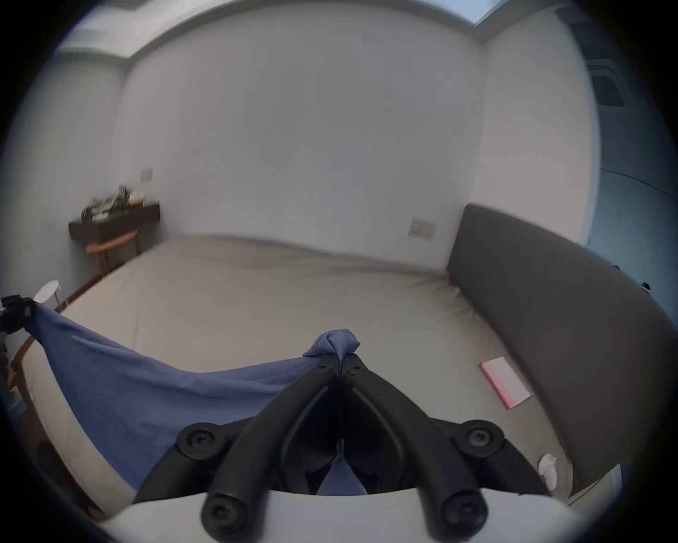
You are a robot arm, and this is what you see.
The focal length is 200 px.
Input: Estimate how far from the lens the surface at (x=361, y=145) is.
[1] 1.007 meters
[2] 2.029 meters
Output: [1]
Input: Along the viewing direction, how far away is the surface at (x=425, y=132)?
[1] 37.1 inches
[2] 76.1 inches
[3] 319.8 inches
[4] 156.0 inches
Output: [1]
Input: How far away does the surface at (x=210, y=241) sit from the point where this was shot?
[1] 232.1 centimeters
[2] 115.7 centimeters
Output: [2]
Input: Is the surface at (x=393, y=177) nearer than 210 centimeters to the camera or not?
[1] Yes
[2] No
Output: [1]
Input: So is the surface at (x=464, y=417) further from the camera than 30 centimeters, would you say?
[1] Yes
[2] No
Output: [1]
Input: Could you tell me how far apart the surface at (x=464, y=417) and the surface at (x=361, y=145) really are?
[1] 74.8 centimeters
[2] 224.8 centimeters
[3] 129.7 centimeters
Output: [3]
